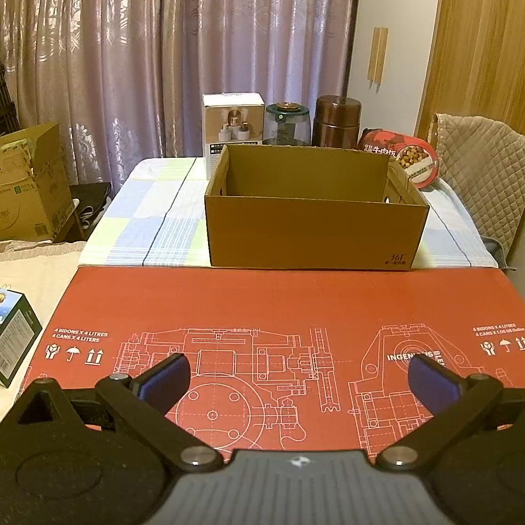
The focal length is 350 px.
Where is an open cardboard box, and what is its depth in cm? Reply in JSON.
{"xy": [316, 229], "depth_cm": 49.9}
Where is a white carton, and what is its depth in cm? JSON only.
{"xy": [231, 118], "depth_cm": 68.0}
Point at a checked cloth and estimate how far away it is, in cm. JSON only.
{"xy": [157, 220], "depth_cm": 62.4}
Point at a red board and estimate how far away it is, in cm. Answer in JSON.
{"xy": [290, 298], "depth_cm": 50.2}
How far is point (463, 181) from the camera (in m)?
0.890
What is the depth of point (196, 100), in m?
1.434
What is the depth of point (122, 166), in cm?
161.1
